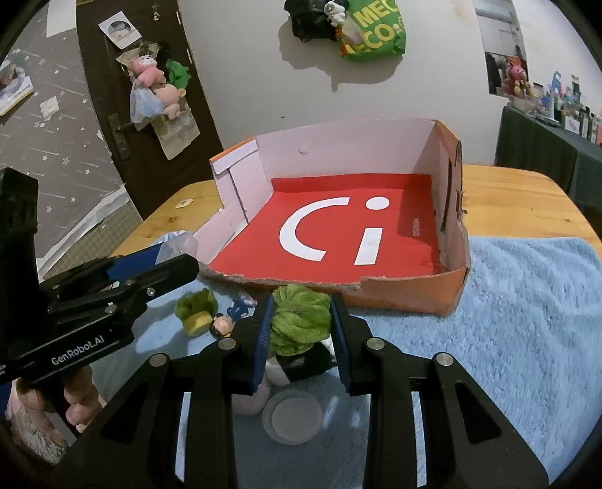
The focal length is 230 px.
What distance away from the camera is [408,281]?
0.431ft

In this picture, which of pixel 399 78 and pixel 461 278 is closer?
pixel 461 278

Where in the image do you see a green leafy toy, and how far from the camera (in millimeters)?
[301,320], 98 millimeters

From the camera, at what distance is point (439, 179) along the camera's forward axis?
256 mm

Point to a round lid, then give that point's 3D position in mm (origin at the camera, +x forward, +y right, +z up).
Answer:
(294,419), at (126, -4, -124)

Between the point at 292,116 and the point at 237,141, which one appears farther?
the point at 237,141

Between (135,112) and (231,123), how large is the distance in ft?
2.337

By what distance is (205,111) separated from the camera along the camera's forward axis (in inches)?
53.08

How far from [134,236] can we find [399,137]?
1.917 feet

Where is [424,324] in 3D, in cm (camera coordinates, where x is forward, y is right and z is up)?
(15.7, 9.9, -6.7)

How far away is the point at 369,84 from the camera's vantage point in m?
0.975

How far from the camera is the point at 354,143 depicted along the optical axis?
29.9 centimetres

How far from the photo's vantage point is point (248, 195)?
0.345 metres

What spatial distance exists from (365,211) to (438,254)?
12.1 centimetres

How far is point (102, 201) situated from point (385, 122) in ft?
3.726

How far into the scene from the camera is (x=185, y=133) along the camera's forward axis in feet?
3.988

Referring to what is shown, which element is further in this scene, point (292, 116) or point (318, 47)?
point (292, 116)

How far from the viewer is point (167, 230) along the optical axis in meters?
0.434

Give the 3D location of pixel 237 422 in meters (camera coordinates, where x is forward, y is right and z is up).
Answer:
(0.129, -0.047, -0.136)
